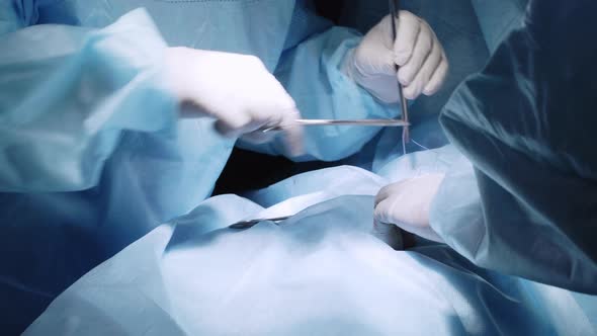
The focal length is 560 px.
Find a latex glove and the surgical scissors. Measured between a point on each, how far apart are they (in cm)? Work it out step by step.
Latex glove: at (233, 94), depth ≈ 48.8 cm
Surgical scissors: at (345, 122), depth ≈ 55.6 cm
Offset in the image plane ≈ 10.5 cm
Depth offset = 55.6 - 48.8 = 6.8 cm
Total distance = sqrt(offset in the image plane^2 + depth offset^2) = sqrt(10.5^2 + 6.8^2) = 12.5 cm
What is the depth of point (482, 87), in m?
0.35
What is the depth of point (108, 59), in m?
0.42
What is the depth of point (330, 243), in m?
0.52
